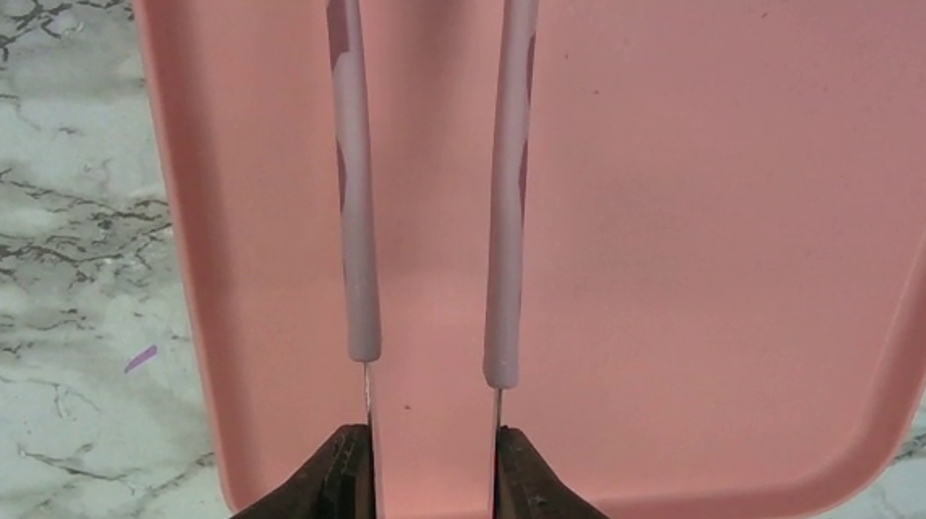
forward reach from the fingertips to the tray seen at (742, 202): 7.6 cm
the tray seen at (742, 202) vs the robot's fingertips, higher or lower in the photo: Higher
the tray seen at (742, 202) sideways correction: Right: 8.4 cm
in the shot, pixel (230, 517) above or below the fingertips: Below
